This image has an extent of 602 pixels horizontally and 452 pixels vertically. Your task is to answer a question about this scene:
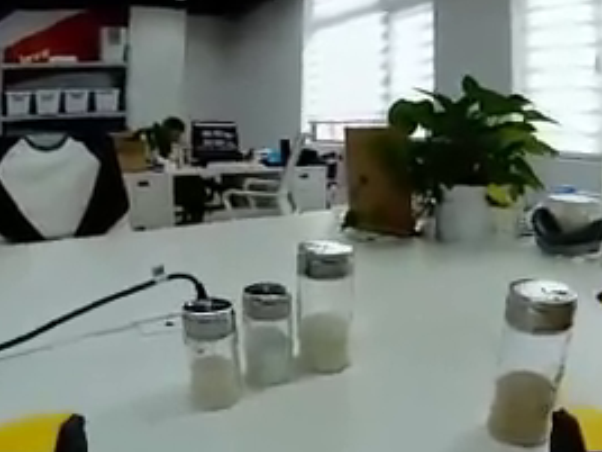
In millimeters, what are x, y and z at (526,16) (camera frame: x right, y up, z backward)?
(1314, 1219, -2347)

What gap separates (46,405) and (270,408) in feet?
0.671

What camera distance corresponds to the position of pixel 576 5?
206.1 centimetres

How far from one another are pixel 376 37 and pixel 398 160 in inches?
112.15

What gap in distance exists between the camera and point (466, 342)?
0.507m

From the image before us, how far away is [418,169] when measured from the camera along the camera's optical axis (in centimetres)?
101.8

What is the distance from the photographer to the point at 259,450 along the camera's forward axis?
12.81 inches

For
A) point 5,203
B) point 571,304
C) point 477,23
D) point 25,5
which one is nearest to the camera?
point 571,304

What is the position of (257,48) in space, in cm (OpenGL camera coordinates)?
(-50.7, 199.1, -505.2)

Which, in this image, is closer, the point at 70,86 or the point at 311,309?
the point at 311,309

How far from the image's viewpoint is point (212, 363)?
0.377 metres

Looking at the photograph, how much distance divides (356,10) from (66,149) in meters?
3.123

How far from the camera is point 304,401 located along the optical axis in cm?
39.8

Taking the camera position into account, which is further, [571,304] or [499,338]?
[499,338]

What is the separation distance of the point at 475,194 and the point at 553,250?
0.205m

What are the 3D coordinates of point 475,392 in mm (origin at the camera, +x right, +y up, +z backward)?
(159, -155, -396)

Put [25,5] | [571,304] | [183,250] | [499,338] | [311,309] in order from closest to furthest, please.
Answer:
[571,304] < [311,309] < [499,338] < [183,250] < [25,5]

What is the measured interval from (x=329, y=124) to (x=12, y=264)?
353.1cm

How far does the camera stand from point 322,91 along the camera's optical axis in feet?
13.642

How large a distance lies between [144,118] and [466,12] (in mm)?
3518

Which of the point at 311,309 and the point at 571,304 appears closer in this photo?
the point at 571,304

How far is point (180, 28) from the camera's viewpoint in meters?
5.016

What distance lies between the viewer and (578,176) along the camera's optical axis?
7.237 feet
